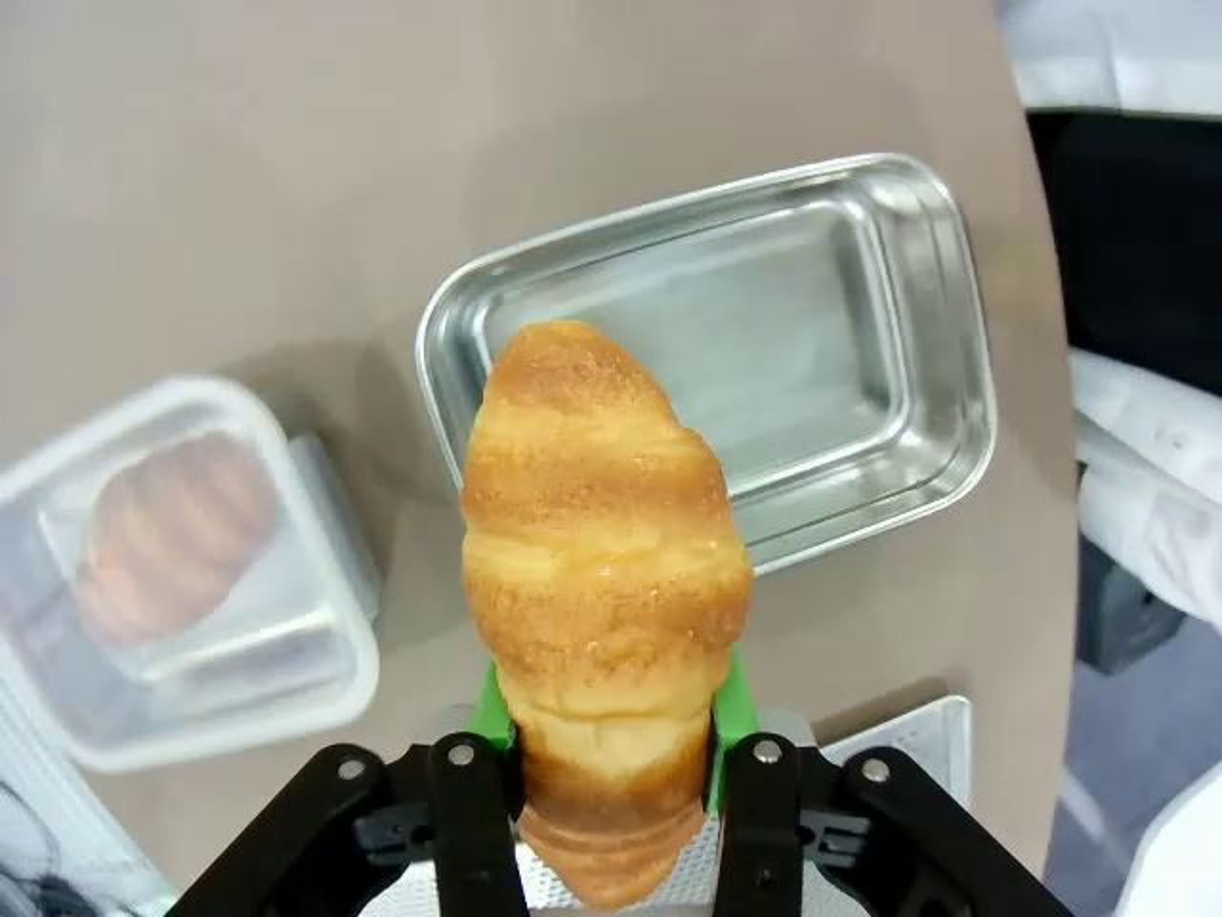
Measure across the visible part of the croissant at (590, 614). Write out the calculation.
Actual size ≈ 4.6 cm
Opposite edges: (475, 616), (748, 612)
Apparent size = √((748 − 475)² + (616 − 612)²) = 273 px
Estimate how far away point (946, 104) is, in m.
0.239
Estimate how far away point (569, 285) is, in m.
0.249
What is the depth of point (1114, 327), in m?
0.300
